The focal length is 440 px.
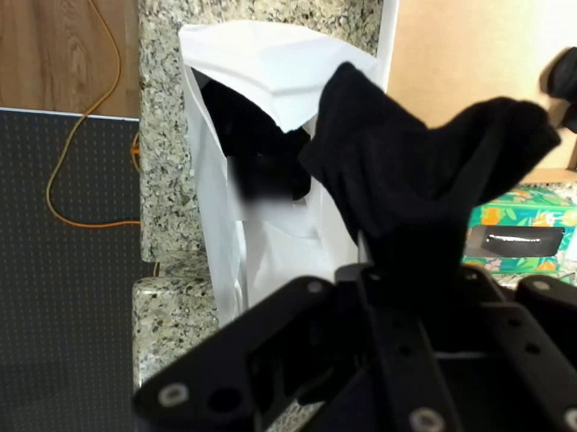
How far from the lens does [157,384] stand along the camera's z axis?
8.7 centimetres

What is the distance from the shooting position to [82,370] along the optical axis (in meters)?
1.720

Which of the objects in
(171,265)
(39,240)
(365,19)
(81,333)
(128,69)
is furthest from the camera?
(81,333)

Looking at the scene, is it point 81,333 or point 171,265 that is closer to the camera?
point 171,265

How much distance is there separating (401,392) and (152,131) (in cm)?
56.4

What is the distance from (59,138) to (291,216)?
1.068 m

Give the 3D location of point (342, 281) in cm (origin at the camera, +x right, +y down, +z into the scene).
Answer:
(1.6, 1.9, 12.9)

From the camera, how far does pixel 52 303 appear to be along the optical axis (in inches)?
62.35

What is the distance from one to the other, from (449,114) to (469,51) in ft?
0.297

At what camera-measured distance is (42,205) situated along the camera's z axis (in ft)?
4.720

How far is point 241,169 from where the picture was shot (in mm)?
558

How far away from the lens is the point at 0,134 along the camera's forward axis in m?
1.336

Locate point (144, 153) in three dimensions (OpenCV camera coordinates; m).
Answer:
(-0.188, -0.083, 0.596)

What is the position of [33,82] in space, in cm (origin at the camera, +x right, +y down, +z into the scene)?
(-71.1, -37.6, 129.4)

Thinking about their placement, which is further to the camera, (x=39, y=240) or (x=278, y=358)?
(x=39, y=240)

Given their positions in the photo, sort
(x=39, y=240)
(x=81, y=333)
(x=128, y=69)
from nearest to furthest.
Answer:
(x=128, y=69) < (x=39, y=240) < (x=81, y=333)

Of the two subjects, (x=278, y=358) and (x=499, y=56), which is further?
(x=499, y=56)

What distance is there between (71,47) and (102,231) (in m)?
0.571

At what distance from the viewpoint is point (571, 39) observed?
0.635m

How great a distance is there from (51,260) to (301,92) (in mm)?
1493

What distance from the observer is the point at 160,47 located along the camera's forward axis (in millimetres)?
545

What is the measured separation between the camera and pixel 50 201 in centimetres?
143.8

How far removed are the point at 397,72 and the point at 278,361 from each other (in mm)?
576
